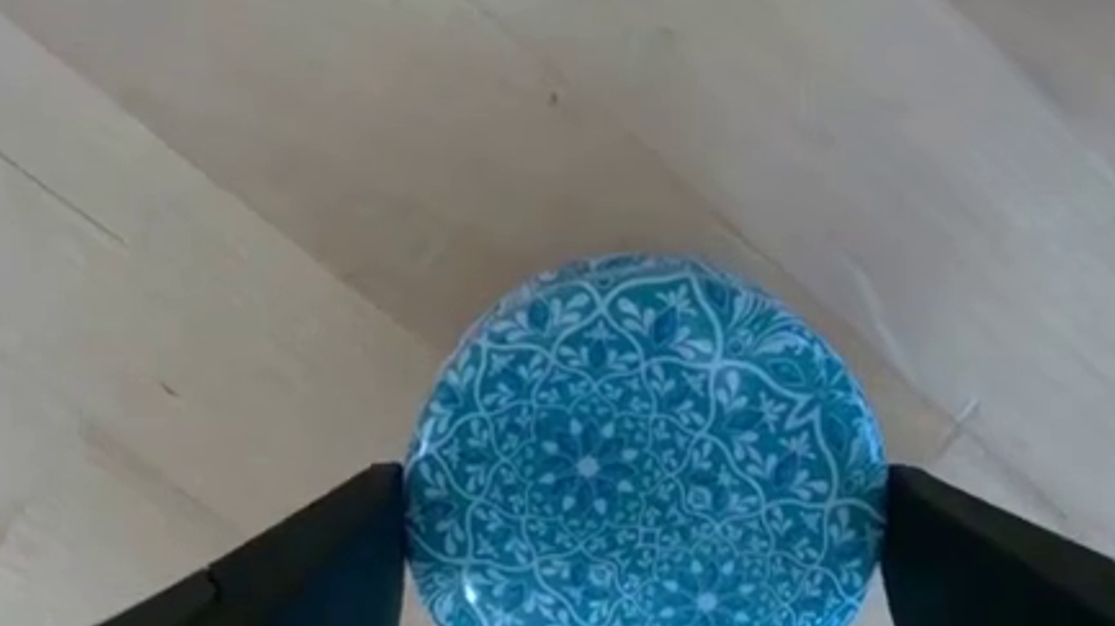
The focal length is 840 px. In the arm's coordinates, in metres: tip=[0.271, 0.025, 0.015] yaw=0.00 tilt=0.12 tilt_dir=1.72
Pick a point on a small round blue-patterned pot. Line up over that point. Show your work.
Small round blue-patterned pot: pixel (647, 459)
Where the gripper would land: (653, 503)
Gap right in the picture: about -0.001 m
Gap up in the picture: about 0.010 m
Picture right, in the arm's axes = (cos(yaw), sin(yaw)) = (cos(0.00), sin(0.00)) = (1.000, 0.000)
Picture up, in the arm's axes = (-sin(yaw), cos(yaw)) = (0.000, 1.000)
Move = gap right * picture right + gap up * picture up = -0.001 * (1.000, 0.000) + 0.010 * (0.000, 1.000) = (-0.001, 0.010) m
Target = tip + move = (0.271, 0.025) + (-0.001, 0.010) = (0.270, 0.035) m
Distance to move = sqrt((-0.001)^2 + 0.010^2) = 0.010 m
Lined up before moving (within 0.02 m)? 0.010 < 0.02, so yes
